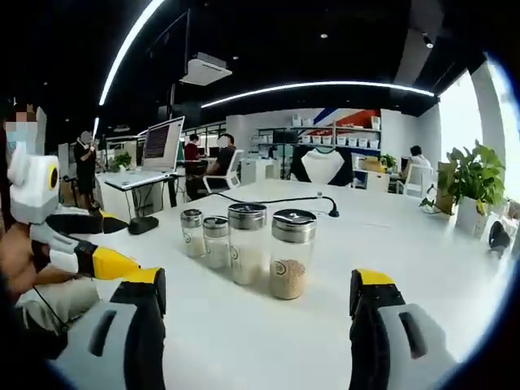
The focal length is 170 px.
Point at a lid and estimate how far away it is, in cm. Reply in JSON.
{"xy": [293, 225], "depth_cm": 19.0}
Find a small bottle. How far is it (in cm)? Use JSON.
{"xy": [190, 217], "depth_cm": 29.2}
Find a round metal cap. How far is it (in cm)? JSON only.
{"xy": [215, 225], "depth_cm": 26.3}
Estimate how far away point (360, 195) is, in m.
0.834
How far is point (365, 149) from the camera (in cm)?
402.5
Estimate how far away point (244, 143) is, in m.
6.207
